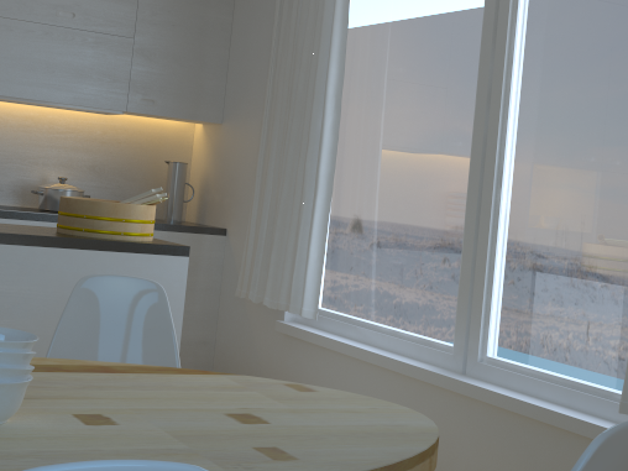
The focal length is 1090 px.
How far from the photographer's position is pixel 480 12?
4.52 m

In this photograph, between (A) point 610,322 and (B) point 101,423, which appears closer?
(B) point 101,423

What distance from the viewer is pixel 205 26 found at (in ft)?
20.5

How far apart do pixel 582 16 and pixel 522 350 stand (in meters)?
1.25

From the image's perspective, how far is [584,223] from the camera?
3.96m

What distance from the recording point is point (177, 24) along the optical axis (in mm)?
6162

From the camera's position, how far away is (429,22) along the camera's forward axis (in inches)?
190

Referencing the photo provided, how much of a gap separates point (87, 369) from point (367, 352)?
2.35 meters

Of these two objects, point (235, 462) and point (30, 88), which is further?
point (30, 88)

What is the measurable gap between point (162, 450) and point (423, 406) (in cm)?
274

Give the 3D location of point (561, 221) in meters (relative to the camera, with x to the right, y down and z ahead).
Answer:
(0.90, -0.05, 4.05)

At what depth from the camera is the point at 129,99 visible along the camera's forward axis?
19.9 feet

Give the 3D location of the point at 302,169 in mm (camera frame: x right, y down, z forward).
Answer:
(-58, -319, 5318)

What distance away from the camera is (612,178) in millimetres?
3851

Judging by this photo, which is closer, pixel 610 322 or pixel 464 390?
pixel 610 322

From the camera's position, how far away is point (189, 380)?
2609 millimetres

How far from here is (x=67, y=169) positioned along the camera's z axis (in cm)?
631

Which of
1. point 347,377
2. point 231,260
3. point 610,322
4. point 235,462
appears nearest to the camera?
point 235,462

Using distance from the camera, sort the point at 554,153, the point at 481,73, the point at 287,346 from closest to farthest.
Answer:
1. the point at 554,153
2. the point at 481,73
3. the point at 287,346

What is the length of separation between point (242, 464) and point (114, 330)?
1.38m

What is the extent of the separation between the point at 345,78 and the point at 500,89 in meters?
1.22

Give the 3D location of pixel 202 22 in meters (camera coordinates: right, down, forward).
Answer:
(-0.65, -1.23, 6.24)

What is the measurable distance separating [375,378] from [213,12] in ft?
8.29
